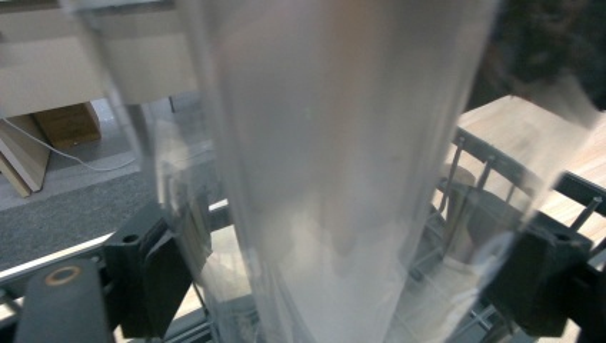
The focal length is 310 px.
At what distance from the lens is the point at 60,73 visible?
1174 mm

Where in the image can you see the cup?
(336,172)

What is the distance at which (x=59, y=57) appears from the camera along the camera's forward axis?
1.145 metres

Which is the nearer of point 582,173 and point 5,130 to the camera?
point 582,173

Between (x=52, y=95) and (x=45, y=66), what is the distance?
0.112 m

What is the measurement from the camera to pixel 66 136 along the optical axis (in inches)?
61.03

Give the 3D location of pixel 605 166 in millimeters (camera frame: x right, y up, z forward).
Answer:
(311, 6, 318)

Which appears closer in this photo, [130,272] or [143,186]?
[130,272]

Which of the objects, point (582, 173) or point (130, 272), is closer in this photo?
point (130, 272)

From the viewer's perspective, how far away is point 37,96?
118.4 centimetres

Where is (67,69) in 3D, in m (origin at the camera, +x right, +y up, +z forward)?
(-0.899, 0.392, 1.176)

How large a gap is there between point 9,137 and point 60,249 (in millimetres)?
517

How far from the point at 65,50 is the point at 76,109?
0.461 meters

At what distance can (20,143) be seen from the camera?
1268 mm

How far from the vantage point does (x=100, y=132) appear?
1676 millimetres

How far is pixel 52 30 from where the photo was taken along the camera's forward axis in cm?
109.2

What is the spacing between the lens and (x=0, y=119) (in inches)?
46.41

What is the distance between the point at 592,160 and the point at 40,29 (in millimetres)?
1513
